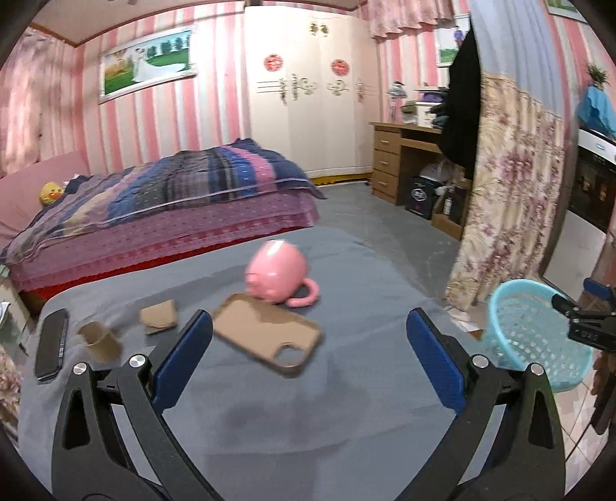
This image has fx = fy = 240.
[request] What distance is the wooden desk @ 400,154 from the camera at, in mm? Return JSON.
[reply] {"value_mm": 1805}
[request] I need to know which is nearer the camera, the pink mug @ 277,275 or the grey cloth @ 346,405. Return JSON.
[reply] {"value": "grey cloth"}
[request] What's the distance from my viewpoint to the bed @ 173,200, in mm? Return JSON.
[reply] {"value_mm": 913}
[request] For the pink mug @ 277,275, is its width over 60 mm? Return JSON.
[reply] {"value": true}
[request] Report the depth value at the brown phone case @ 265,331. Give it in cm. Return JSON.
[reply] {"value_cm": 28.3}
